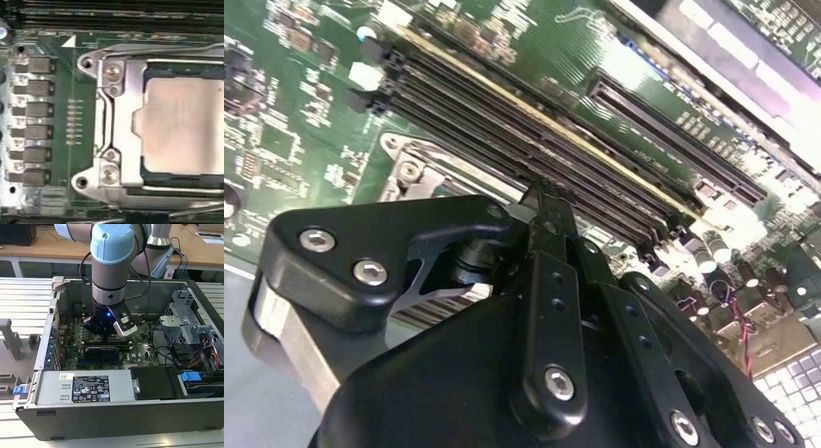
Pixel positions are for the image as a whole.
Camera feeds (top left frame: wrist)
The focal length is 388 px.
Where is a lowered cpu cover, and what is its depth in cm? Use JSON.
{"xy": [115, 126], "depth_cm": 17.6}
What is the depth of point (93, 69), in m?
0.183
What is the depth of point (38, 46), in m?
0.185
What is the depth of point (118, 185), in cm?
17.4
